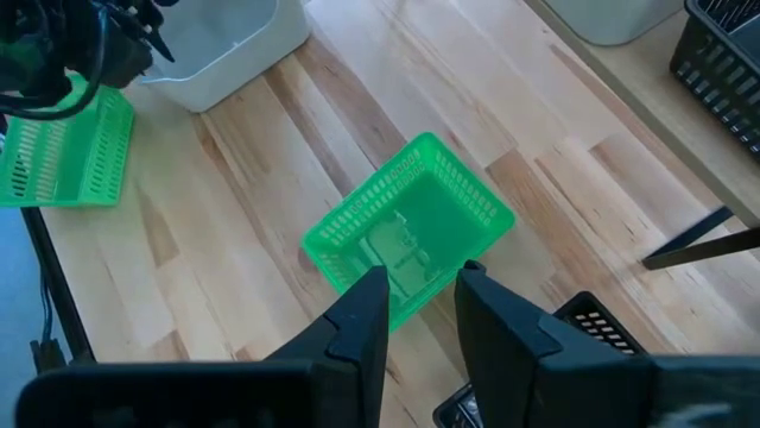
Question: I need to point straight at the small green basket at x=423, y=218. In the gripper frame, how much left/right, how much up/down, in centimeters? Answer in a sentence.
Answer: In the gripper frame, pointing the fingers straight at the small green basket at x=423, y=218 calls for a shift of 2.6 cm to the right and 8.2 cm down.

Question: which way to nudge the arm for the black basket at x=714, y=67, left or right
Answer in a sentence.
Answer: Aligning the TCP with the black basket at x=714, y=67 requires a shift to the right.

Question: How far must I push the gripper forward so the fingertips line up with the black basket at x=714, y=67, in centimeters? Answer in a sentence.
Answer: Counting only the direction the gripper points, the black basket at x=714, y=67 is ahead of the jaw tips by 10.9 cm.

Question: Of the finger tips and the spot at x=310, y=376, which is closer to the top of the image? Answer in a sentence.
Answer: The finger tips are closer to the top edge than the spot at x=310, y=376.

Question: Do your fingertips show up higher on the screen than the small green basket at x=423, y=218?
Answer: No.

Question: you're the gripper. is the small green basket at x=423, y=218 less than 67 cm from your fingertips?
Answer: yes

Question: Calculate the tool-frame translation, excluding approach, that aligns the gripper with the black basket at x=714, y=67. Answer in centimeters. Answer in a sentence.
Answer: In the gripper's frame, pointing the fingers straight at the black basket at x=714, y=67 calls for a shift of 15.3 cm to the right and 5.8 cm up.

